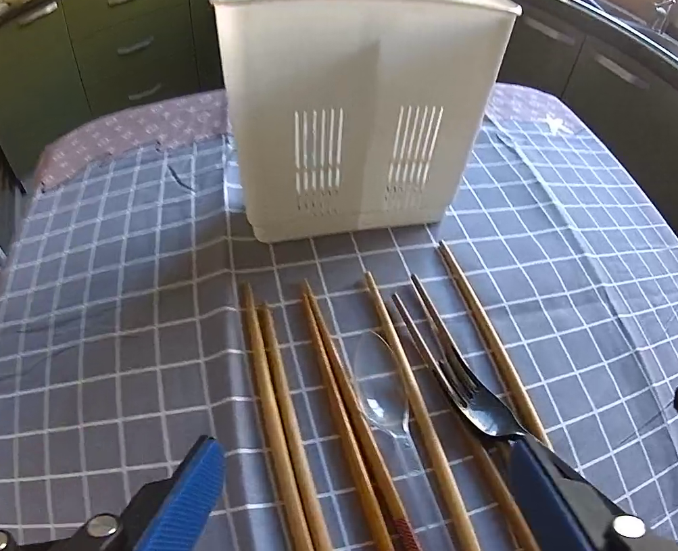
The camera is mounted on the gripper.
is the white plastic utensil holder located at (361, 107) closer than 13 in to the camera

Yes.

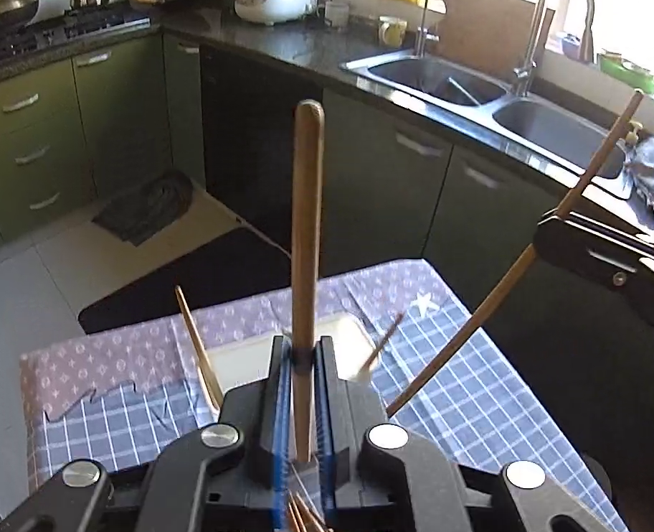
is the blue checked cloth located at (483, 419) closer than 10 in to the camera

No.

